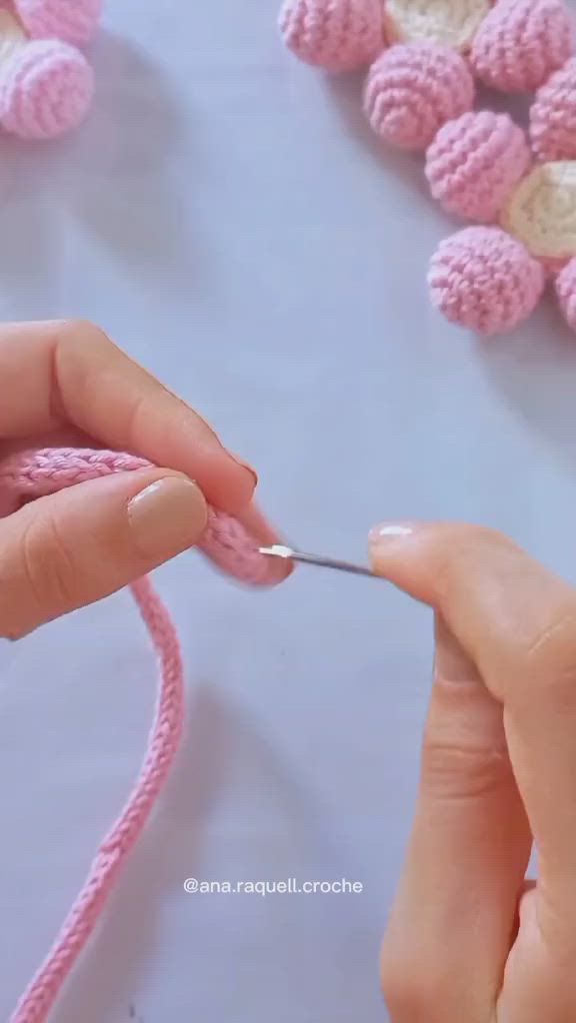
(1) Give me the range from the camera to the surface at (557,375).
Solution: 13.7 inches
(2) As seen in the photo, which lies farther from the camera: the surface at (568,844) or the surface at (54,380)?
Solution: the surface at (54,380)
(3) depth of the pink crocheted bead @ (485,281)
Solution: 13.4 inches
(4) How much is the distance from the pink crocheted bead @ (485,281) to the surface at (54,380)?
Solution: 3.5 inches
